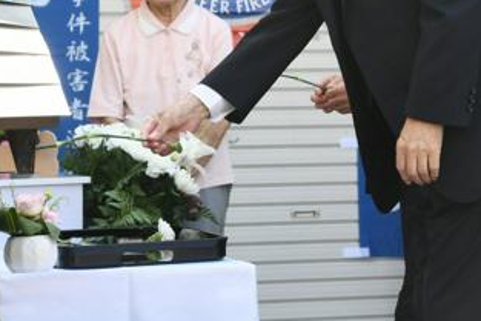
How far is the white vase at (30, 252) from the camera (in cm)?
457.8
